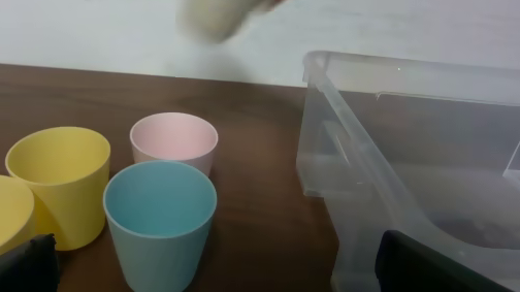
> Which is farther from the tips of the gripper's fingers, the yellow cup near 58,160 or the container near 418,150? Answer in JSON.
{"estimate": "container"}
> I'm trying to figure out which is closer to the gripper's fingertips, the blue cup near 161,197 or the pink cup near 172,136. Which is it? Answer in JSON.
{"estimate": "blue cup"}
